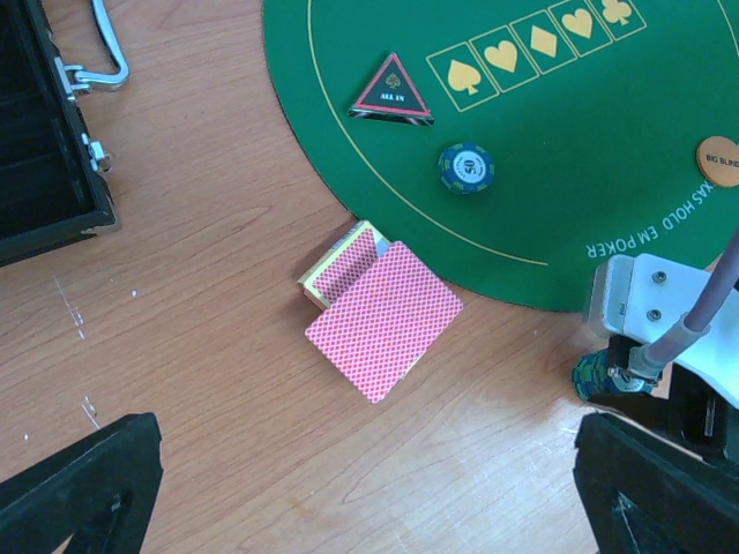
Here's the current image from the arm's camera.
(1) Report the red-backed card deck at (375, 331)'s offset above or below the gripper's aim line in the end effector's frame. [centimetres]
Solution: Go 8 cm down.
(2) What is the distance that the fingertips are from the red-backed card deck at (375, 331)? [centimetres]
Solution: Around 19 cm, I'd say.
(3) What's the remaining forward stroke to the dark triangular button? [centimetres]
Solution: Approx. 30 cm.
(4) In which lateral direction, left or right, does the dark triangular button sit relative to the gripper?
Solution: Right, judging by the image.
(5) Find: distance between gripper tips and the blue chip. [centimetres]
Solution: 29 cm away.
